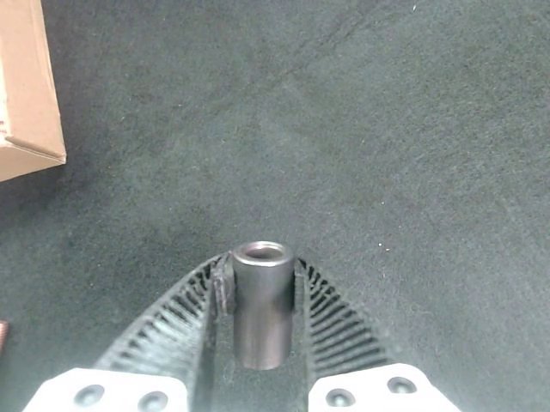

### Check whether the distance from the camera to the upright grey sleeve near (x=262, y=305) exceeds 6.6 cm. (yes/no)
Yes

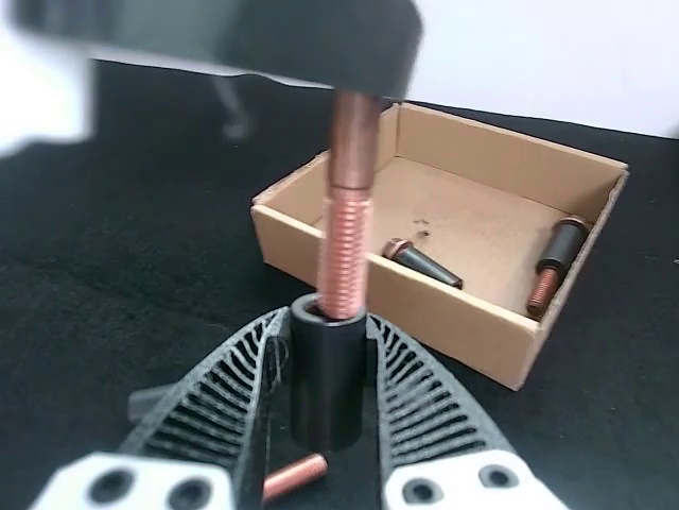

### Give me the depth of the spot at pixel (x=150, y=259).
30.9 cm

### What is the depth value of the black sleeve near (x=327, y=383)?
11.7 cm

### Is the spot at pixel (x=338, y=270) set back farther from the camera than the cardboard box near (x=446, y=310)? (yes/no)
No

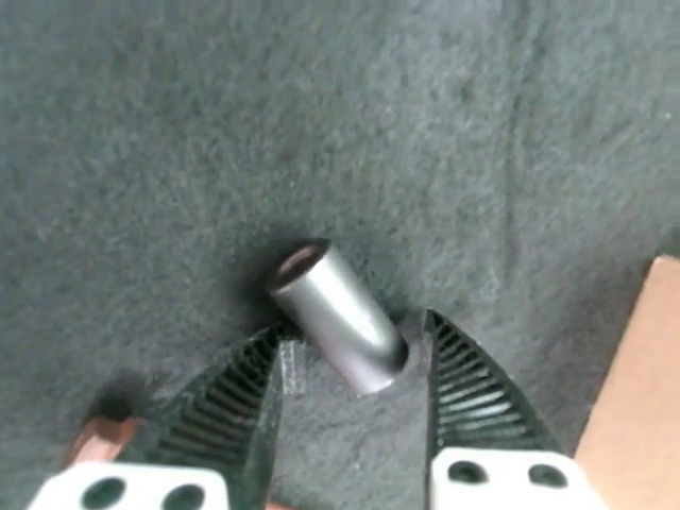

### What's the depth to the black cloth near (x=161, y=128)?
11.3 cm

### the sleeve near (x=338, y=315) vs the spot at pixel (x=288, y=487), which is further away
The spot at pixel (x=288, y=487)

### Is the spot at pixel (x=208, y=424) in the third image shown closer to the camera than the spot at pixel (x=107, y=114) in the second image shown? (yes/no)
Yes

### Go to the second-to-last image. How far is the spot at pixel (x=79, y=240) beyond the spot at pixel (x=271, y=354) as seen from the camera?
21.4 cm

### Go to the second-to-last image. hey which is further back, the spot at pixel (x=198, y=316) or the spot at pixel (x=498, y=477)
The spot at pixel (x=198, y=316)

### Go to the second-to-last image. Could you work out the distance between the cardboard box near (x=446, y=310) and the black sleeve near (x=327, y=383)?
10.9 cm

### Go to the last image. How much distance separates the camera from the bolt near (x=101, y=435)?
11.9 cm

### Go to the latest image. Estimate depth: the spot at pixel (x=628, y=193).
15.5 cm

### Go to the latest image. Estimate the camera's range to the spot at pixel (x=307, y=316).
11.3 cm

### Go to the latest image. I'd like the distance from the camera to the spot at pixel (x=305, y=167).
12.5 cm

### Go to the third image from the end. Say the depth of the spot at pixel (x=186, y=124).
21.3 cm

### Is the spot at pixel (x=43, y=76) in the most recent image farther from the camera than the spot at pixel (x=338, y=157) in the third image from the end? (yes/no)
No

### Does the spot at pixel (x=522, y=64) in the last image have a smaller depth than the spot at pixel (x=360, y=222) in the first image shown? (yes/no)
Yes

